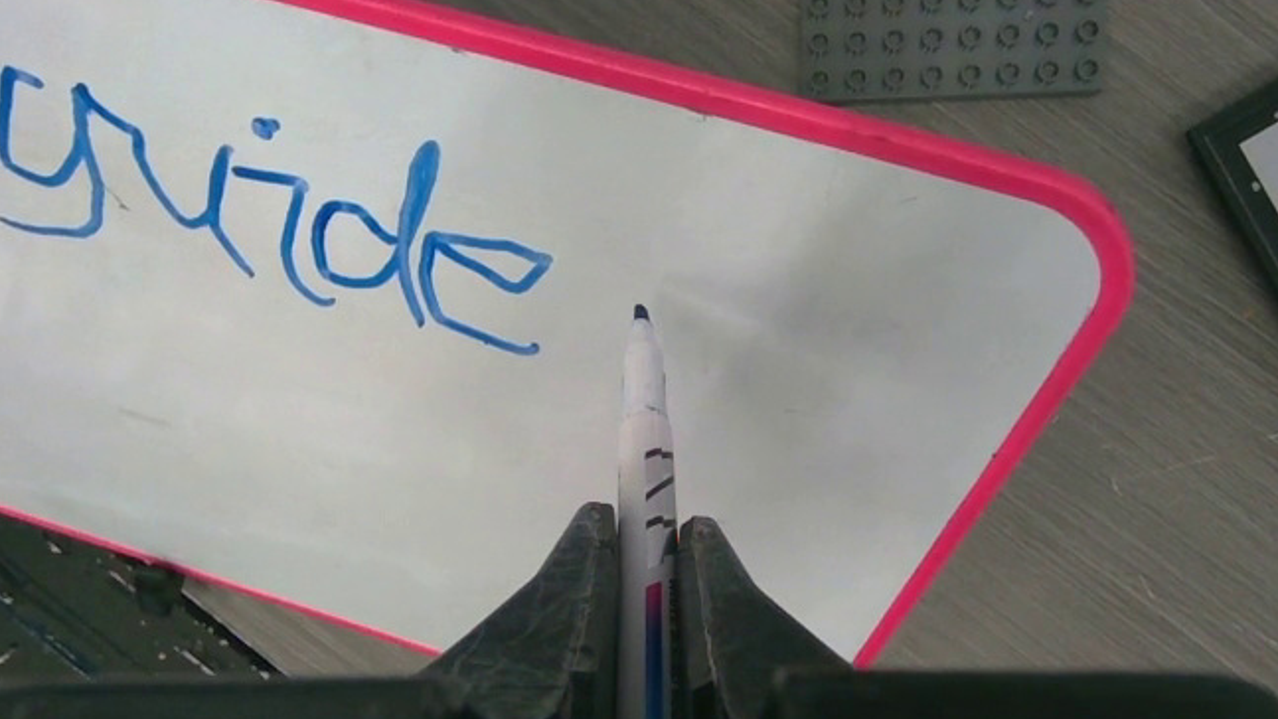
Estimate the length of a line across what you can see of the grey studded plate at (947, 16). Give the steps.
Physical size ~ 12.9 cm
Edge pixels: (798, 22), (1107, 22)
Apparent size = 1107 - 798 = 309 px
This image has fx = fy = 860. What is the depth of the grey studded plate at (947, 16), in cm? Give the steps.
Depth = focal length * physical size / apparent size = 860 * 12.9 / 309 = 35.9 cm
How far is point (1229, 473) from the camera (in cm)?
37.4
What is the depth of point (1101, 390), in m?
0.38
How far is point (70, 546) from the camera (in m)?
0.43
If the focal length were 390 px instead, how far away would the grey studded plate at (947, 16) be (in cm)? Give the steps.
Depth = focal length * physical size / apparent size = 390 * 12.9 / 309 = 16.3 cm
